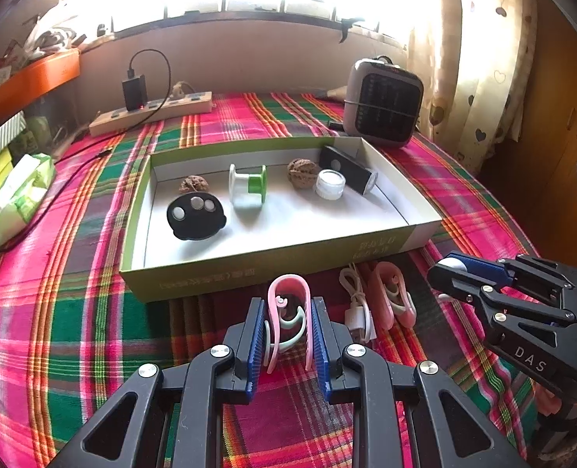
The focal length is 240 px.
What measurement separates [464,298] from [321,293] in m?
0.097

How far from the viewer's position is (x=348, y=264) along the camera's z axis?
17.1cm

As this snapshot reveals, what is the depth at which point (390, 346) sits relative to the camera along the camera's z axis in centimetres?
13.5

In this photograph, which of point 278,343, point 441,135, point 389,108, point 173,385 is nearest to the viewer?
point 173,385

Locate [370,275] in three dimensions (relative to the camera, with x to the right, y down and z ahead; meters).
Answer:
(0.059, 0.030, 0.164)

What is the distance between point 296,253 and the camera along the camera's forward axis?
14.0 centimetres

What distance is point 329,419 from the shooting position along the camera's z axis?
102 mm

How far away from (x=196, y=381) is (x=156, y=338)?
8.5 centimetres

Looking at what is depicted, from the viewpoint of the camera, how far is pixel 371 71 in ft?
0.855

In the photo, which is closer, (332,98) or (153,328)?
(153,328)

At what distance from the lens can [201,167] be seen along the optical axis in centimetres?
22.9

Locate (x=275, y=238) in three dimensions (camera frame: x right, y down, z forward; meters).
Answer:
(-0.010, 0.004, 0.186)

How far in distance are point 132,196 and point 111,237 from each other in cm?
5.7

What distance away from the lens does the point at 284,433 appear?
0.095 meters

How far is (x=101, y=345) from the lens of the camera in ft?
0.359

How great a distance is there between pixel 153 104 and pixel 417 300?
500 millimetres

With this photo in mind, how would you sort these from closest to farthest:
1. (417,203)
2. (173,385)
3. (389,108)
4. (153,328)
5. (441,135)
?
1. (173,385)
2. (153,328)
3. (417,203)
4. (389,108)
5. (441,135)

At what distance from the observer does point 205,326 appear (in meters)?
0.133

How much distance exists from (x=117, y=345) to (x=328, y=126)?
398 millimetres

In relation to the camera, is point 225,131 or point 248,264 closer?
point 248,264

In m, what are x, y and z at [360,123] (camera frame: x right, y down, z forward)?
(0.105, -0.163, 0.314)

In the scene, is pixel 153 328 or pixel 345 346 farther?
pixel 153 328

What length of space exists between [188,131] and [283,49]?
1.166ft
